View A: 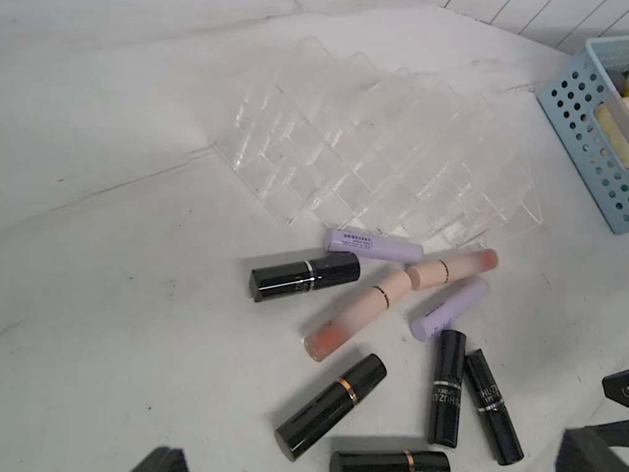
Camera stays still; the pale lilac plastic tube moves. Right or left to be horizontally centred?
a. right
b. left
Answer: b
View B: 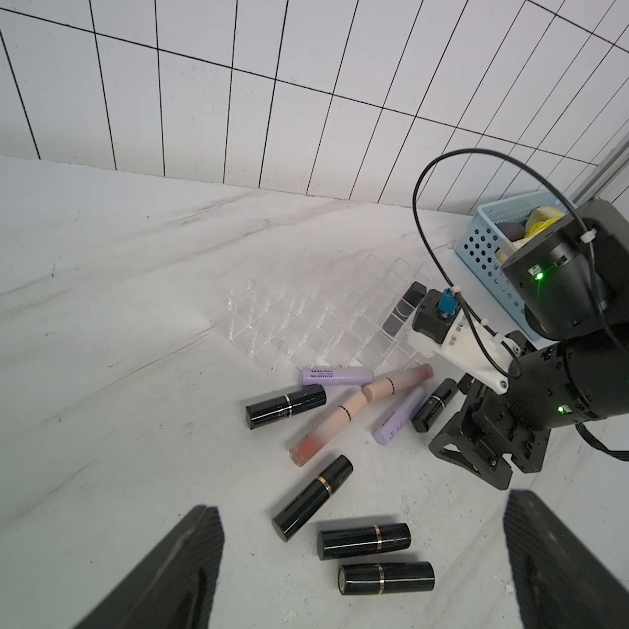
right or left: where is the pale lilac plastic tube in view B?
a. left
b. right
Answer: b
